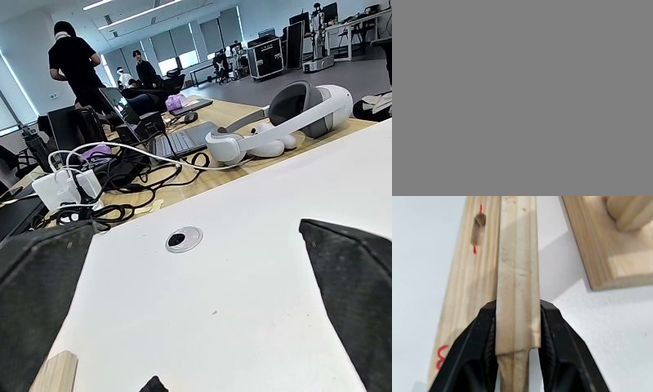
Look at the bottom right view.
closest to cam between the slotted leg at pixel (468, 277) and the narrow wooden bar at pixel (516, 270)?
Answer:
The narrow wooden bar.
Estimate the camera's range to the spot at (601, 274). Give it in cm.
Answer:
10.1 cm.
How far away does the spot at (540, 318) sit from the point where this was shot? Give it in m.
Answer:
0.069 m.
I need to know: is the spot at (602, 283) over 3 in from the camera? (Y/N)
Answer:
Y.
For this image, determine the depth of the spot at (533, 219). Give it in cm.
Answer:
9.0 cm.
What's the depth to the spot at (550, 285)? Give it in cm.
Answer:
11.4 cm.
